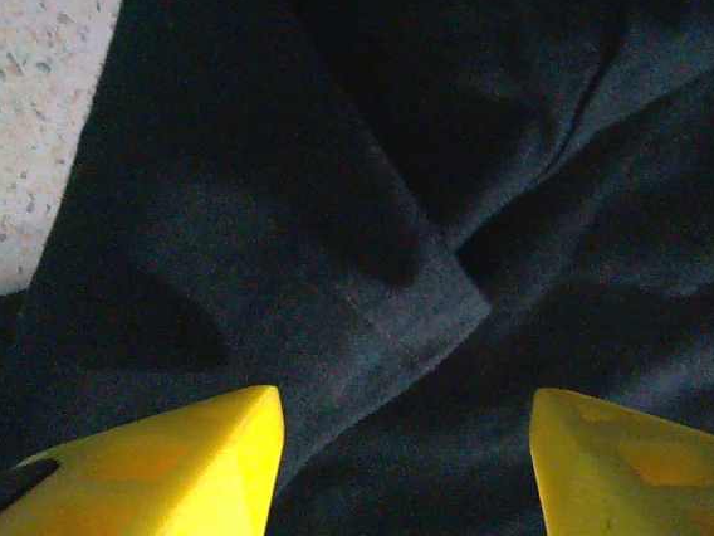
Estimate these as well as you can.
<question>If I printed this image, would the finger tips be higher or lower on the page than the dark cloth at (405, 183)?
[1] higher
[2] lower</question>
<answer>[2] lower</answer>
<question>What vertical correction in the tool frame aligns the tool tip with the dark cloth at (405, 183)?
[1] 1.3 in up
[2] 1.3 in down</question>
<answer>[1] 1.3 in up</answer>
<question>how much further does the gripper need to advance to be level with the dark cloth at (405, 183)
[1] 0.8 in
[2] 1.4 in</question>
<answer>[2] 1.4 in</answer>
